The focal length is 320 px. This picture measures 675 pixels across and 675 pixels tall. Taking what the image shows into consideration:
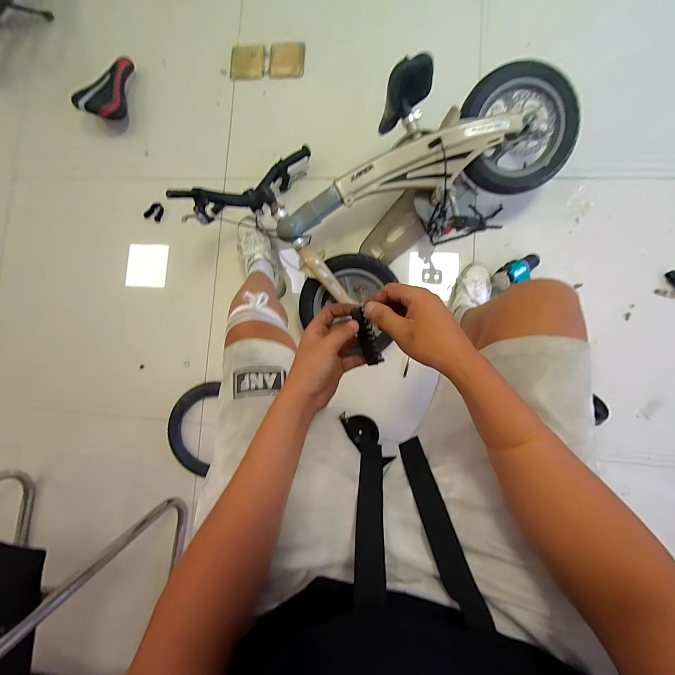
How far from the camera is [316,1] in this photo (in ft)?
3.407

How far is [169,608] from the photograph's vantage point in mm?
276

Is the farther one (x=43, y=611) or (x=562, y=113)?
(x=562, y=113)

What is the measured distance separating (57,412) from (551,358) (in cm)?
147.6

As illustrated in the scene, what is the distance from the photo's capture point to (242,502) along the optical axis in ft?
1.067

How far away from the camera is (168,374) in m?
1.549

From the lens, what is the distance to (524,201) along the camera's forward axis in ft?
3.022

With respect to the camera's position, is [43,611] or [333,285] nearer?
[43,611]

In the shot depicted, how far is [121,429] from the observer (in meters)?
1.365

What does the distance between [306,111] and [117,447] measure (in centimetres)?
149.8

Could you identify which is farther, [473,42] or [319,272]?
[473,42]

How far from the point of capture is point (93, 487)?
1204 mm

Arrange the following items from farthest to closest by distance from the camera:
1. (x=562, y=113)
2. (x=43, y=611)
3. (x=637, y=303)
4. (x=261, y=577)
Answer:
(x=637, y=303) → (x=562, y=113) → (x=43, y=611) → (x=261, y=577)

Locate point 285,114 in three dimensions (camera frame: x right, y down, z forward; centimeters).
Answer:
(-17.5, -74.3, 105.9)

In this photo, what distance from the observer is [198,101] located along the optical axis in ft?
3.572

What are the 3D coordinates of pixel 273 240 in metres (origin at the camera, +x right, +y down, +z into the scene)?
(-0.203, -0.309, 1.013)

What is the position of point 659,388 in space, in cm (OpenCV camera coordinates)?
(86.7, 13.8, 85.4)

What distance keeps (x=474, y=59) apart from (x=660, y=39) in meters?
0.945

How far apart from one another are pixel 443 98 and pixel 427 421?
3.469ft

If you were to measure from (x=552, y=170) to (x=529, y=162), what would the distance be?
58 millimetres

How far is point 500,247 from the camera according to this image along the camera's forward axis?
0.936m

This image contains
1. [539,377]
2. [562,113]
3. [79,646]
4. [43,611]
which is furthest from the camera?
[79,646]

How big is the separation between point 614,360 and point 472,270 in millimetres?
465
